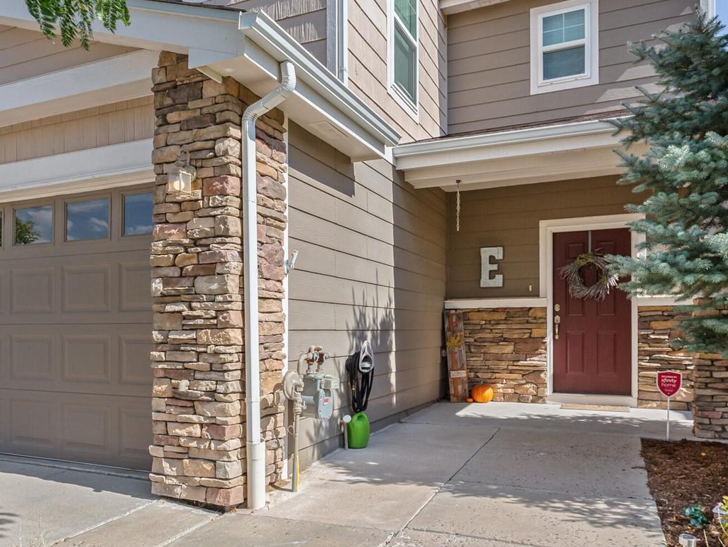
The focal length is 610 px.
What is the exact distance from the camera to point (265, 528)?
3.48m

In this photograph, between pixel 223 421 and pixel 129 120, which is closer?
pixel 223 421

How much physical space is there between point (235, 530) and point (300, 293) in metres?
1.82

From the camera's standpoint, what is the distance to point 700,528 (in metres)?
3.46

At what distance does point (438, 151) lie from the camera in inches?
261

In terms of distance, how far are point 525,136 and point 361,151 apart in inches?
68.8

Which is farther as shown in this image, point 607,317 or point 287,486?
point 607,317

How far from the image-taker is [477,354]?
8.28 m

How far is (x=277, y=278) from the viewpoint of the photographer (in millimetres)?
4263

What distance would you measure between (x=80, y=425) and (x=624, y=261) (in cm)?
433

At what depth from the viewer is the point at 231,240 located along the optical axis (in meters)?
3.85

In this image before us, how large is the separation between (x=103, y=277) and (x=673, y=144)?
4.31 metres

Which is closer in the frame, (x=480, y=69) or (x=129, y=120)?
(x=129, y=120)

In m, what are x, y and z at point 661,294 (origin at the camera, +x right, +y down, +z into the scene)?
(2.12, 0.16, 4.59)

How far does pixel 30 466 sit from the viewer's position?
15.6 feet

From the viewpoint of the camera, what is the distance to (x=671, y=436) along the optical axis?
5924 millimetres

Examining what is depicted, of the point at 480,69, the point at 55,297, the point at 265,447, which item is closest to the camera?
the point at 265,447

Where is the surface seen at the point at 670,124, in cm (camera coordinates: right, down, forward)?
(227, -110, 486)

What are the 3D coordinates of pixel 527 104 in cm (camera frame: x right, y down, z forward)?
(206, -213, 817)

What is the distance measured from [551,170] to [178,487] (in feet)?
16.6

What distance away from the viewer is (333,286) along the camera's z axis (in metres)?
5.22

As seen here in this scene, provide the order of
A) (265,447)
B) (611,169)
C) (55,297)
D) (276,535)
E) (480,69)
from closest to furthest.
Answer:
(276,535)
(265,447)
(55,297)
(611,169)
(480,69)

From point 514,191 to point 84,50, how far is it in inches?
217
